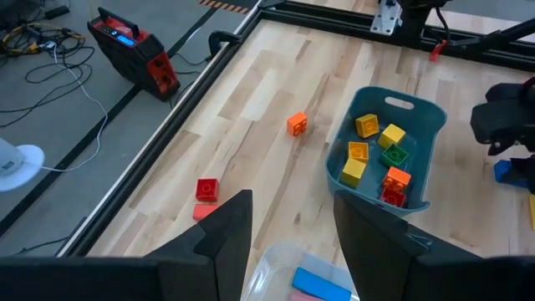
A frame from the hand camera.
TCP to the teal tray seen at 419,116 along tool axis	354 mm
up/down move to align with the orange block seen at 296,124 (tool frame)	down by 62 mm
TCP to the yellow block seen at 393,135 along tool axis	345 mm
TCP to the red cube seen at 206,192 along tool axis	291 mm
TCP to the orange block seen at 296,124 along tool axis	378 mm
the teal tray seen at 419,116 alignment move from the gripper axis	right by 241 mm and down by 42 mm
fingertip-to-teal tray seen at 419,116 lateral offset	right by 241 mm
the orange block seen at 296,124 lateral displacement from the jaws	right by 36 mm
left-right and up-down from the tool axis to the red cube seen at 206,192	left by 112 mm and down by 153 mm
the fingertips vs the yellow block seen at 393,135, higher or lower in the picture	lower
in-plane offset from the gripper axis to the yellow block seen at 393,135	right by 198 mm and down by 72 mm
